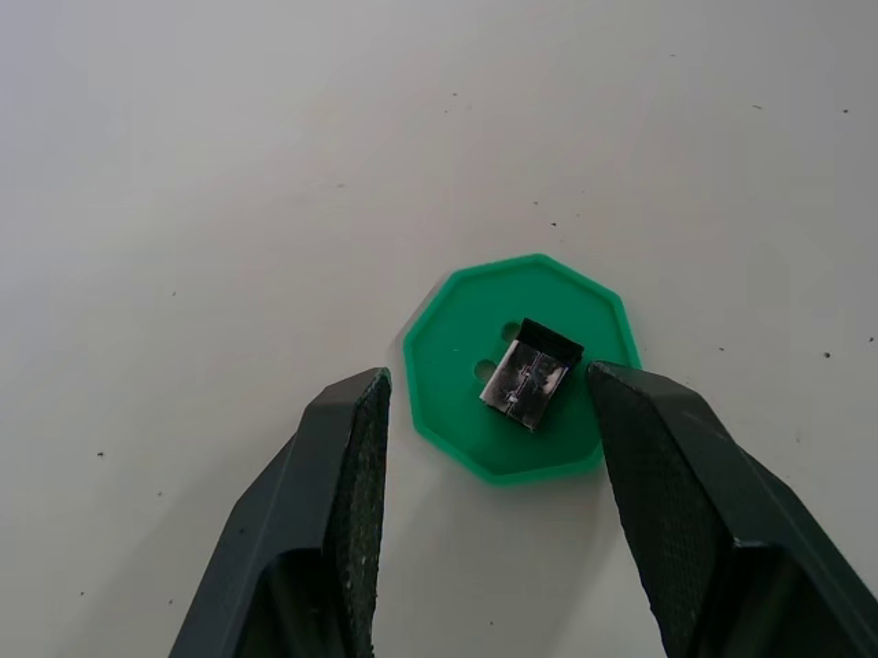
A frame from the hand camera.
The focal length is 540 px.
Operator: How far should the jaws open to grab the green octagonal disc at (453, 332)?
Robot: Around 4.6 centimetres across.
Operator: For this image, determine the depth of the green octagonal disc at (453, 332).
Robot: 11.3 centimetres or so.
